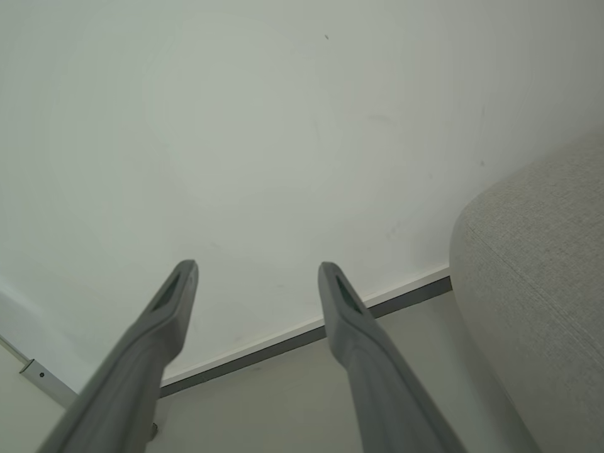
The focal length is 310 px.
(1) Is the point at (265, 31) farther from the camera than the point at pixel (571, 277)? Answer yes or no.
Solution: yes
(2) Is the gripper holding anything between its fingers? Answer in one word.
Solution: No
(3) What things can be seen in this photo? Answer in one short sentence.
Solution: Two grey gripper fingers, a white wall with a dark strip along its base, a pale floor, a rounded fabric-covered object and part of a metal fitting are visible.
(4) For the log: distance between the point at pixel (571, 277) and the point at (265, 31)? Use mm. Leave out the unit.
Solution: 530
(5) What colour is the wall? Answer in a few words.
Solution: White or off-white
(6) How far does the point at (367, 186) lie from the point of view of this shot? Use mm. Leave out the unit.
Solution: 637
